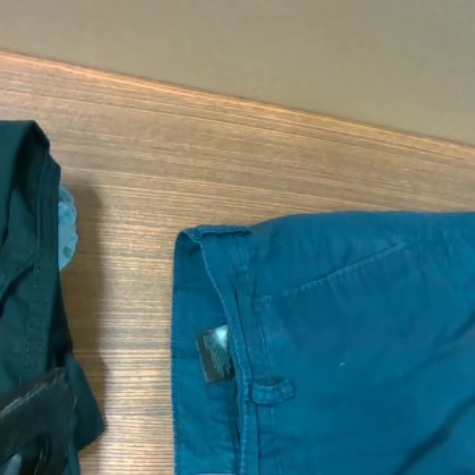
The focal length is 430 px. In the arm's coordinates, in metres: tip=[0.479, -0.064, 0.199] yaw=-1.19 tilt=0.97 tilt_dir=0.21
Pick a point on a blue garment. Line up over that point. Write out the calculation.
Blue garment: pixel (380, 305)
Spot straight below the gripper: (202, 437)
Gap right in the image ≈ 0.131 m
Gap up in the image ≈ 0.099 m
Image right, in the arm's axes = (cos(yaw), sin(yaw)) = (cos(-1.19), sin(-1.19)) = (0.372, -0.928)
Image up, in the arm's axes = (-sin(yaw), cos(yaw)) = (0.928, 0.372)
Move = gap right · image right + gap up · image up = 0.131 · (0.372, -0.928) + 0.099 · (0.928, 0.372) = (0.141, -0.085) m
Goal = tip + move = (0.479, -0.064) + (0.141, -0.085) = (0.620, -0.149) m
Length of the move = √(0.141² + (-0.085)²) = 0.165 m
Lined up to begin with (within 0.02 m)? 0.165 ≥ 0.02, so no
